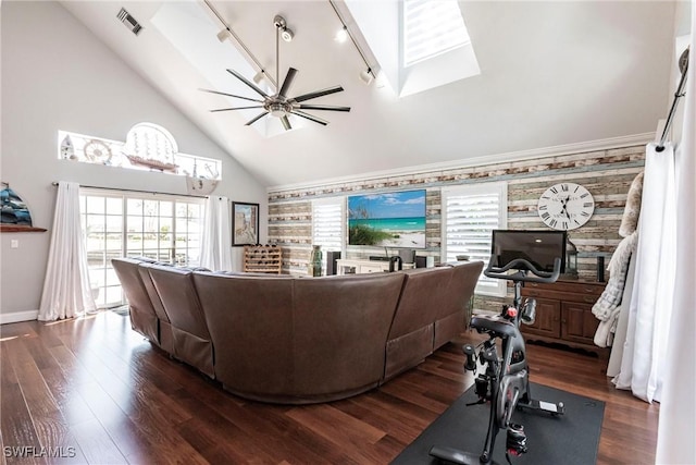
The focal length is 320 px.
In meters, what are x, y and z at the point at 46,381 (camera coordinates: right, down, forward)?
(-2.65, 1.31, 2.80)

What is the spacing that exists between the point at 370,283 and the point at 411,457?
1.09 meters

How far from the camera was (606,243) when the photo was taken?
13.2 feet

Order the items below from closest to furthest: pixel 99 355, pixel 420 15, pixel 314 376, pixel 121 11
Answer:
pixel 314 376 < pixel 99 355 < pixel 420 15 < pixel 121 11

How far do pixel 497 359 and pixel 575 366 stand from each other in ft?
7.13

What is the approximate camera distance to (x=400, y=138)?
517 cm

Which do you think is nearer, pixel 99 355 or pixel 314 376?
pixel 314 376

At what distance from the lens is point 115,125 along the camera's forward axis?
5.67 meters

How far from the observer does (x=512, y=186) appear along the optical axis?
4.68m

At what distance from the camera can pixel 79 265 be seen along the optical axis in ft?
16.9

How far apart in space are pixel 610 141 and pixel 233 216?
7.01 metres

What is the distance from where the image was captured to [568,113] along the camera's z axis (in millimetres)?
3889

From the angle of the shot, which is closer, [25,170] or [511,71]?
[511,71]

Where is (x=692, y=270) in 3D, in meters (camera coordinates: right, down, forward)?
(0.89, 0.10, 0.82)

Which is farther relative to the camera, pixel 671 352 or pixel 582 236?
pixel 582 236

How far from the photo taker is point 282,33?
4117 millimetres

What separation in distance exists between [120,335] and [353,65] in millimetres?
4639

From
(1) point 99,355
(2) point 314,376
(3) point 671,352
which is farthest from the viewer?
(1) point 99,355

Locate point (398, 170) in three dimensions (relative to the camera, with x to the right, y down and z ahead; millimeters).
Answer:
(932, -1142, 5879)

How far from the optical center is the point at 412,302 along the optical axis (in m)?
2.79

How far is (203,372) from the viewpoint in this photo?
282cm

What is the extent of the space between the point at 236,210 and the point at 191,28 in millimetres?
3711

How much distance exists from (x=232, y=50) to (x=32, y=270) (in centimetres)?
470
